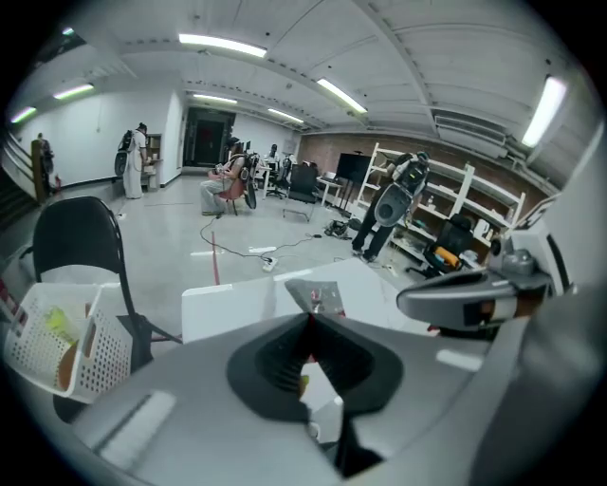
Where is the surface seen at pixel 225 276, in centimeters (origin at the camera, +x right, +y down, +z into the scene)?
(-67.6, 27.4, 105.2)

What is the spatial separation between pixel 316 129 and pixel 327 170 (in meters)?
1.929

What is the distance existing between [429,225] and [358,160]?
2368 millimetres

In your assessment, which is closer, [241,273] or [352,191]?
[241,273]

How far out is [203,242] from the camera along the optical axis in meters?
1.331

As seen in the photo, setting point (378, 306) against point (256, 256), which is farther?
point (256, 256)

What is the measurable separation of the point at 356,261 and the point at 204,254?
1333 millimetres

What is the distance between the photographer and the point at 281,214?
8.785 ft

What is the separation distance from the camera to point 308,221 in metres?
2.698

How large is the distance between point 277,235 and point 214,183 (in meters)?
1.199

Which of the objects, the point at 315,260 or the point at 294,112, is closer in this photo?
the point at 315,260

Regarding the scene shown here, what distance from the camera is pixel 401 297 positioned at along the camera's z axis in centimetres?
11.8

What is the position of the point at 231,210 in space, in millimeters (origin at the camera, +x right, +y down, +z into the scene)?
(-1308, -563, 2242)

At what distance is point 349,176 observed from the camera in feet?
12.169

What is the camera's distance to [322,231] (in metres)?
2.453

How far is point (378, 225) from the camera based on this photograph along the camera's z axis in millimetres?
3088

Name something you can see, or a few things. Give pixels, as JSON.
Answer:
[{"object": "small grey packet", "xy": [319, 297]}]

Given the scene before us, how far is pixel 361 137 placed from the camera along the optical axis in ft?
11.751
